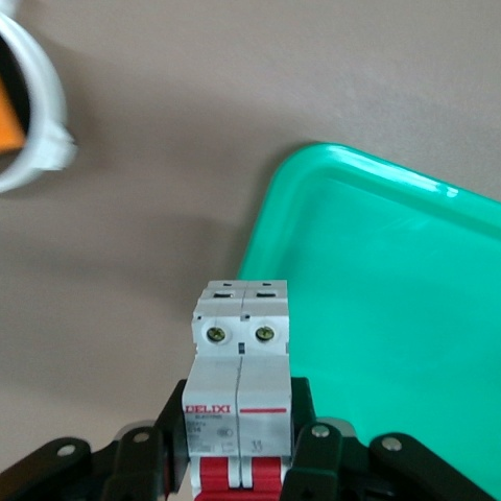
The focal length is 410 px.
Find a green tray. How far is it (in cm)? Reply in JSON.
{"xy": [446, 305], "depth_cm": 29.6}
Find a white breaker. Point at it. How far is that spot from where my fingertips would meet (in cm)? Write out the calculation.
Where the fingertips would meet: at (242, 399), depth ≈ 16.4 cm
White breaker: at (237, 397), depth ≈ 13.0 cm
Ahead = object depth − fingertip depth = 13.0 − 16.4 = -3.4 cm
Right of the fingertips ≈ 0.1 cm
Down from the fingertips ≈ -1.3 cm
Total distance = √(ahead² + right² + down²) = √((-3.4)² + 0.1² + (-1.3)²) = 3.6 cm
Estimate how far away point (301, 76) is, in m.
0.256
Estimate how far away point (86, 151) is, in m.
0.277
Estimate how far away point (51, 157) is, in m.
0.271
